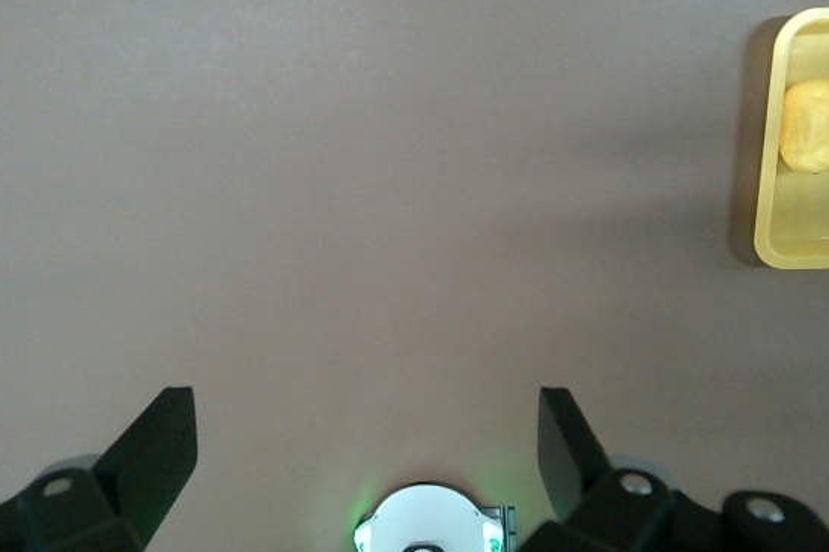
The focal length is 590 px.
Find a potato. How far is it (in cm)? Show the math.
Position in the image: (820, 127)
Endpoints: (812, 173), (823, 79)
Size in pixels = sqrt((823 - 812)**2 + (173 - 79)**2) = 95 px
Real size ~ 9.2 cm
Distance from the camera = focal length * real size / size in pixels = 590 * 9.2 / 95 = 57.1 cm
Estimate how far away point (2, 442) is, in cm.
74.8
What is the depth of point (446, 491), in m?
0.701
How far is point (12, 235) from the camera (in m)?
0.681
